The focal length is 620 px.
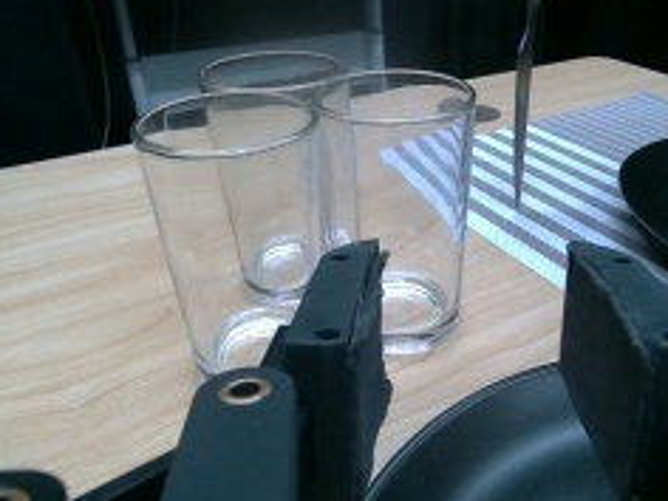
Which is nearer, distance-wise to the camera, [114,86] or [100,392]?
[100,392]

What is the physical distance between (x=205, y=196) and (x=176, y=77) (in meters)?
1.730

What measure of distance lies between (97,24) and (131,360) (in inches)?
68.88

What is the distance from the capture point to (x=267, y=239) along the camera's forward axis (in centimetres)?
21.4

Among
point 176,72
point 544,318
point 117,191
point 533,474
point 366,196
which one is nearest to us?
point 533,474

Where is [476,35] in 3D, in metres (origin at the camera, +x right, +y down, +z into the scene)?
(0.577, -0.863, 2.421)

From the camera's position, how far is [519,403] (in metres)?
0.196

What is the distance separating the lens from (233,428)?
6.5 cm

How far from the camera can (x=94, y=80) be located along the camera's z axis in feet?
6.149

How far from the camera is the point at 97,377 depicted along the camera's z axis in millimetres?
274

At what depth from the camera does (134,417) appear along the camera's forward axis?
252mm

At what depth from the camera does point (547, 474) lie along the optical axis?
0.612ft

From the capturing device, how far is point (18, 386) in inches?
10.75

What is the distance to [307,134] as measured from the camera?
0.675 feet

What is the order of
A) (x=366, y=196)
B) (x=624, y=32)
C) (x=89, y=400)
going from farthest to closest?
(x=624, y=32) > (x=89, y=400) > (x=366, y=196)

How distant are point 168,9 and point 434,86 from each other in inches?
71.21

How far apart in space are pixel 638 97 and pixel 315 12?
162.7 cm

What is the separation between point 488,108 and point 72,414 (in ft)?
1.372

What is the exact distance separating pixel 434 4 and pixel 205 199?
2306mm

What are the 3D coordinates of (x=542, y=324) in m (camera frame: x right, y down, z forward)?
(0.099, 0.035, 0.281)

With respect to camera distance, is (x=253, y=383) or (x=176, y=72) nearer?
(x=253, y=383)

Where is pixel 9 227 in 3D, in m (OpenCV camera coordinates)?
(-0.192, -0.013, 0.395)

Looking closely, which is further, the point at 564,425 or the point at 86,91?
the point at 86,91
